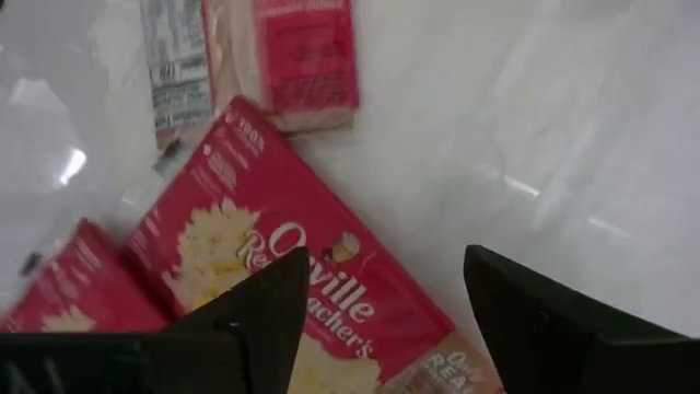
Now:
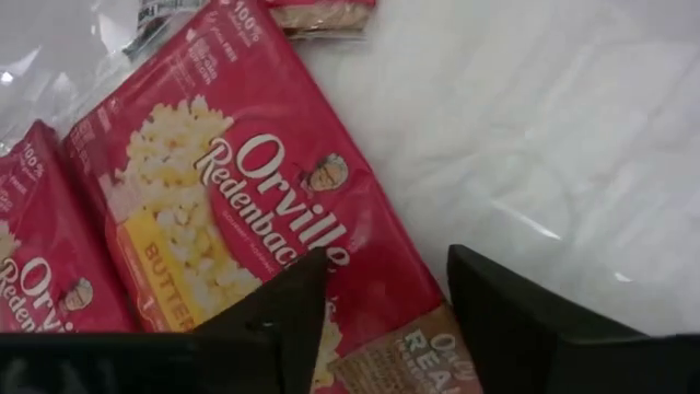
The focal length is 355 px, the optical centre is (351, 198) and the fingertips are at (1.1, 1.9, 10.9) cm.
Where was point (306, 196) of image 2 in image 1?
[331, 266]
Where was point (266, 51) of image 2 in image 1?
[272, 157]
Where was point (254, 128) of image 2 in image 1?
[277, 219]
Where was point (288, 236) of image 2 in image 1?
[322, 299]
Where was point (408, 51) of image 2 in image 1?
[390, 143]
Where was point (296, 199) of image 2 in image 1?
[323, 270]
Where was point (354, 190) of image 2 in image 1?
[368, 257]
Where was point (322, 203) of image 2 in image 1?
[344, 270]
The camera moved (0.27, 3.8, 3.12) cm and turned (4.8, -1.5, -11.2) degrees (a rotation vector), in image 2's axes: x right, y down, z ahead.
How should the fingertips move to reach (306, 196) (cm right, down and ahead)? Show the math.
Same point in image 1: (331, 266)
Lens distortion: small
With the camera's turn undone = (331, 266) rotated by (-4.8, 1.5, 11.2) degrees = (324, 293)
Disparity in y = 293 - 196 = 97 px
Pixels from centre = 293 - 198 = 95 px
Depth = (focal length × move down - pixels from centre × move ahead) / disparity = (355 × 3.8 - 95 × 3.12) / 97 = (1349 - 296.4) / 97 = 1052.6 / 97 = 10.9 cm
Right of the camera = (x - centre x) × depth / focal length = (306 - 351) × 10.9 / 355 = -1.4 cm
Down from the camera = (y - centre y) × depth / focal length = (196 - 198) × 10.9 / 355 = -0.1 cm
Offset = (right, down, depth) - fingertips = (-1.4, -0.1, 10.9) - (1.1, 1.9, 10.9) = (-2.5, -2.0, 0.0) cm
If I closed now, would that point be between the fingertips? no
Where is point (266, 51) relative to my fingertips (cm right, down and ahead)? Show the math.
Same point in image 1: (272, 157)
Lens distortion: small
With the camera's turn undone = (272, 157) rotated by (-4.8, 1.5, 11.2) degrees = (289, 173)
Disparity in y = 173 - 51 = 122 px
Pixels from centre = 173 - 198 = -25 px
Depth = (focal length × move down - pixels from centre × move ahead) / disparity = (355 × 3.8 - (-25) × 3.12) / 122 = (1349 - (-78)) / 122 = 1427 / 122 = 11.7 cm
Right of the camera = (x - centre x) × depth / focal length = (266 - 351) × 11.7 / 355 = -2.8 cm
Down from the camera = (y - centre y) × depth / focal length = (51 - 198) × 11.7 / 355 = -4.8 cm
Offset = (right, down, depth) - fingertips = (-2.8, -4.8, 11.7) - (1.1, 1.9, 10.9) = (-3.9, -6.7, 0.8) cm
If I closed now, would that point be between the fingertips? no
